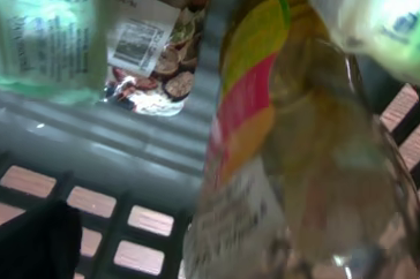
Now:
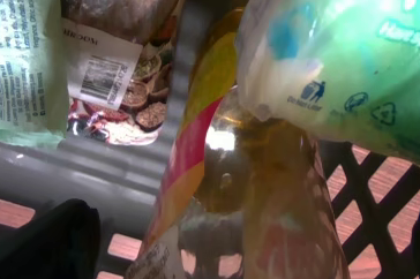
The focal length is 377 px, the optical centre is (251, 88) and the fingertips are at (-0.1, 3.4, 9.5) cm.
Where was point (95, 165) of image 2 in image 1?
[115, 137]
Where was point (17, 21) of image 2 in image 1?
out of view
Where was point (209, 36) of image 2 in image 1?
[244, 4]
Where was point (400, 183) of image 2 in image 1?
out of view
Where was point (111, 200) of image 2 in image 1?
[129, 172]
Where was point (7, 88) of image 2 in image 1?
[53, 43]
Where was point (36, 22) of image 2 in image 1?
out of view
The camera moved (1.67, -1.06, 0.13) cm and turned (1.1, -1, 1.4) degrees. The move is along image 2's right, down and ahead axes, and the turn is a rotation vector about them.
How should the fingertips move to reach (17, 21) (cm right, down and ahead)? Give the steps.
In image 1: out of view, so can't triangulate
Depth by eye ≈ 10.9 cm
Right of the camera = (x - centre x) * depth / focal length = (17 - 251) * 10.9 / 377 = -6.8 cm
Down from the camera = (y - centre y) * depth / focal length = (21 - 88) * 10.9 / 377 = -1.9 cm
From the fingertips = (right, down, depth) - fingertips = (-6.8, -1.9, 10.9) - (-0.1, 3.4, 9.5) = (-6.7, -5.3, 1.4) cm
Between the fingers? no
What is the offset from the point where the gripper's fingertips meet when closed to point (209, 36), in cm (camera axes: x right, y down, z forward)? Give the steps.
In image 1: (244, 4)
Lens distortion: small
Without the rotation = (244, 4) rotated by (-1.1, 1, -1.4) degrees = (249, 12)
Parallax in x = 249 - 209 = 40 px
Pixels from centre = 249 - 251 = -2 px
Depth = (focal length * move right - pixels from centre * move ahead) / parallax = (377 * 1.67 - (-2) * 0.13) / 40 = (629.59 - (-0.26)) / 40 = 629.85 / 40 = 15.7 cm
Right of the camera = (x - centre x) * depth / focal length = (209 - 251) * 15.7 / 377 = -1.7 cm
Down from the camera = (y - centre y) * depth / focal length = (36 - 88) * 15.7 / 377 = -2.2 cm
From the fingertips = (right, down, depth) - fingertips = (-1.7, -2.2, 15.7) - (-0.1, 3.4, 9.5) = (-1.6, -5.6, 6.2) cm
Between the fingers? no
